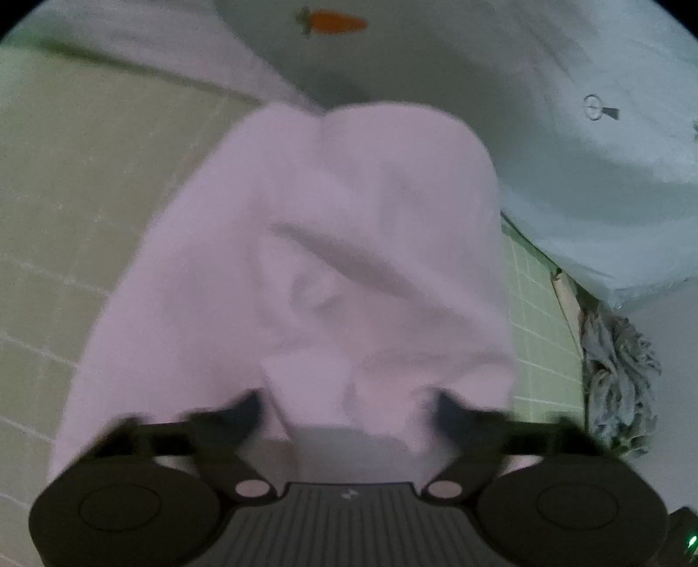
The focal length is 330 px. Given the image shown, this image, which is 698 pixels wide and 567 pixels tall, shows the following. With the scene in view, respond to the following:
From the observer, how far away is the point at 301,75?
0.27m

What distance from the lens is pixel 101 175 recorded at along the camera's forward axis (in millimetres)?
195

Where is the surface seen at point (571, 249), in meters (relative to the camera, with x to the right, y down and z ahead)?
(0.380, -0.096, 0.449)

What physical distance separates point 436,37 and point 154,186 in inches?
11.20

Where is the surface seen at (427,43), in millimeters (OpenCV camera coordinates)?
(75, -245, 223)

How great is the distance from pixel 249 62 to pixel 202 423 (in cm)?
33.4

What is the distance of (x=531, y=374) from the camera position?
37.8 centimetres

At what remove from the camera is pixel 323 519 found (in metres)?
0.05

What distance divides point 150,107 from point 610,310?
32.76 inches

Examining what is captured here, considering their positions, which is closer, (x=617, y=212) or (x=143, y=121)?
(x=143, y=121)

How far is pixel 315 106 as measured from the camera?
0.990 ft

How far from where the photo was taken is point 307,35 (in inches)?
8.81

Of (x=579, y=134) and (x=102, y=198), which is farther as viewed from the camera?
(x=579, y=134)

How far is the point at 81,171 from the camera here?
0.606ft

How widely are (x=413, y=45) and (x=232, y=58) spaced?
180mm

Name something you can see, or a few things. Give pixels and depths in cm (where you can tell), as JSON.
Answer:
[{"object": "green checked sheet", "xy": [87, 183], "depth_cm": 18.6}, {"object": "pale pink-white garment", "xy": [331, 261]}]

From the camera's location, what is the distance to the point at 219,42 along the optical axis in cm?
22.5
